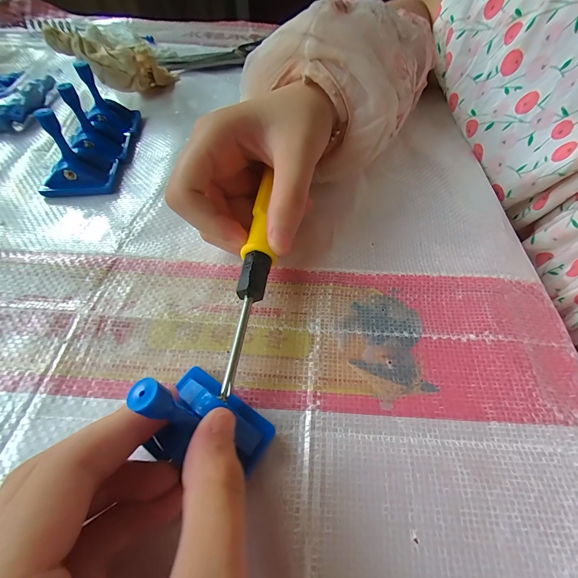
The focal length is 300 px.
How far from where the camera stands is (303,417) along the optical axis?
12.5 centimetres

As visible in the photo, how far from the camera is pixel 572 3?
0.187 m

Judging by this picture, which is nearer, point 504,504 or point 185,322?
point 504,504

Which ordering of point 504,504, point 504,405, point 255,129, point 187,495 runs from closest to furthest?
1. point 187,495
2. point 504,504
3. point 504,405
4. point 255,129

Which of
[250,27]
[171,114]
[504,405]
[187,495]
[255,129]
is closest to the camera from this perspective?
[187,495]

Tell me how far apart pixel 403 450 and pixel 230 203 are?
14.3 centimetres

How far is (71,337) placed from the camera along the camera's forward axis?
140 mm

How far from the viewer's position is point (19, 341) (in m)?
0.139

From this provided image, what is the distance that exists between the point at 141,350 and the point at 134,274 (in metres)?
0.046

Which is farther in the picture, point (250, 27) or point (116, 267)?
point (250, 27)

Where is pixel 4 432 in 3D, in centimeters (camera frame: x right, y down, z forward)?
(-11.0, 5.5, 11.7)

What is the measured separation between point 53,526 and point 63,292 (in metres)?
0.119

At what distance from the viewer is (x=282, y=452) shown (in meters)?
0.118

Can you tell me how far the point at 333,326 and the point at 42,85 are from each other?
0.334 metres

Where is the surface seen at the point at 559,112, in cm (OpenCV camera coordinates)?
(18.0, -11.7, 20.3)

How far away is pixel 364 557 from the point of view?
0.101 m

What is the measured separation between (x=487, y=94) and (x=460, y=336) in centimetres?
20.7

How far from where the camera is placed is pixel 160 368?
0.135 meters

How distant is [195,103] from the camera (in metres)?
0.272

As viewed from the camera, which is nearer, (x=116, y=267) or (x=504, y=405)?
(x=504, y=405)

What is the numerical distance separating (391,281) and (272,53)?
14.9cm

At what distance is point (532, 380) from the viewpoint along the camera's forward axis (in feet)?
0.438

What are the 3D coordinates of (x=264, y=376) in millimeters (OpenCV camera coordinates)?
(-11, 39, 134)
